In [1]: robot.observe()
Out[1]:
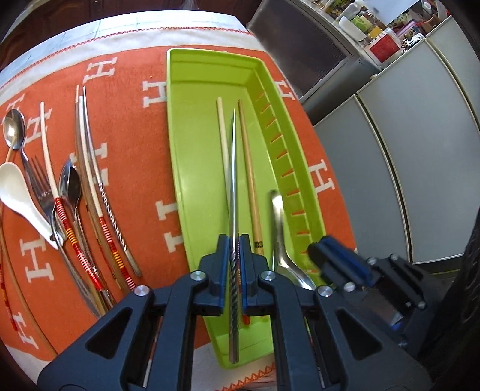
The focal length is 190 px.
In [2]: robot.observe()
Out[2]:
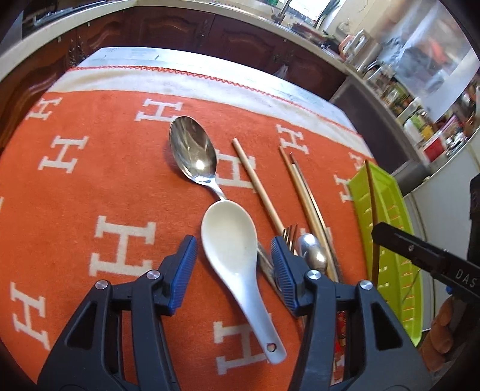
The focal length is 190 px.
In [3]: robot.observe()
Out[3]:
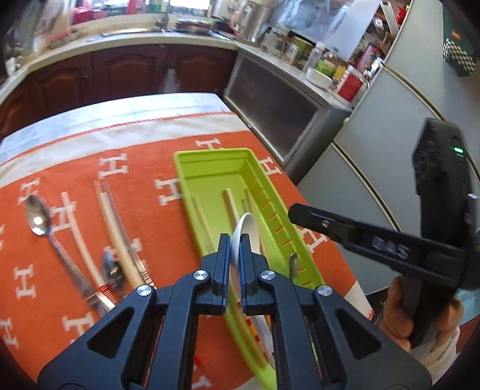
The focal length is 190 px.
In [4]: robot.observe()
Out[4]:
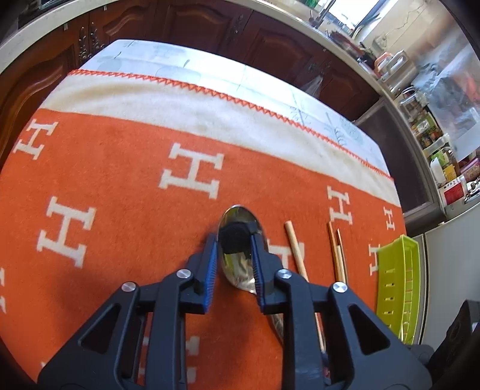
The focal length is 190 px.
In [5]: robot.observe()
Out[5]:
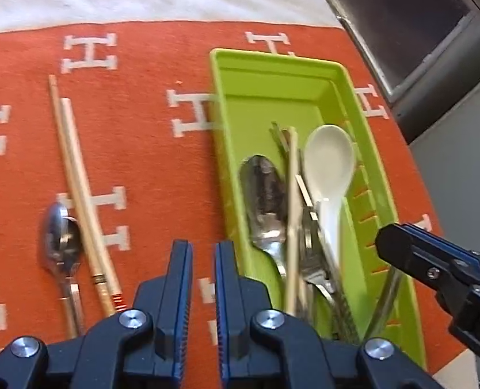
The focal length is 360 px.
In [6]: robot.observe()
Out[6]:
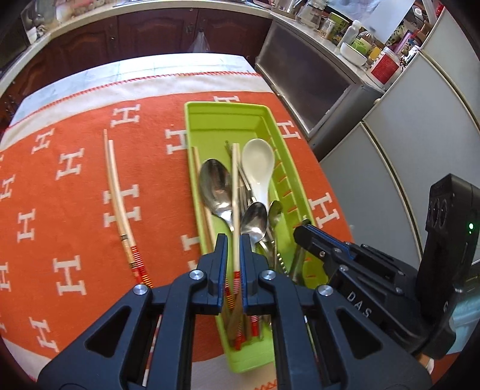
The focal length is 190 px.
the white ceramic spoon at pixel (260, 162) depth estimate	23.0 cm
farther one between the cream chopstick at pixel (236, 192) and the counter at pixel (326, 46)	the counter
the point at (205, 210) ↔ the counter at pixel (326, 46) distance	72.1 cm
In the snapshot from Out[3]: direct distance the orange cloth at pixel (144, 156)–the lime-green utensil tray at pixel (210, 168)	11.2 cm
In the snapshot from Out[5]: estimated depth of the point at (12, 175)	20.9 cm
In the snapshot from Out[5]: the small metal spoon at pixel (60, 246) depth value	19.5 cm
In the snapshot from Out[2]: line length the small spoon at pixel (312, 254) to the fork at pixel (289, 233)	2.9 cm
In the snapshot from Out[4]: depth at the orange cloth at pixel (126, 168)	12.5 cm
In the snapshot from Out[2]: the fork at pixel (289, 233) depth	15.4 cm
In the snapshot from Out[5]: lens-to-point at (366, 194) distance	26.0 cm
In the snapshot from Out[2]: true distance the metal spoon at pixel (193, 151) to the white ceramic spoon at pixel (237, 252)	8.8 cm
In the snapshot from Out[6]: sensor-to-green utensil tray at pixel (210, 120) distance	24.4 cm
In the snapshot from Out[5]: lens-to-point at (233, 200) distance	20.5 cm
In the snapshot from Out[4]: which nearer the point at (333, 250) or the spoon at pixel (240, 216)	the spoon at pixel (240, 216)
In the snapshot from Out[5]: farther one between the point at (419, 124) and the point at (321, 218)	the point at (419, 124)
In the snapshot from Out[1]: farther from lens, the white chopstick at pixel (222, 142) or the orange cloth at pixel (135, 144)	the white chopstick
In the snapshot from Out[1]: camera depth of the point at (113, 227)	12.8 cm
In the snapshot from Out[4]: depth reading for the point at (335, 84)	68.5 cm
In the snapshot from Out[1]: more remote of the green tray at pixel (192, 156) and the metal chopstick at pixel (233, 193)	the green tray
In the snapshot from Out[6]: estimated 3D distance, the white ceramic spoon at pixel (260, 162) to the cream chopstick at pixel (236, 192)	5.5 cm
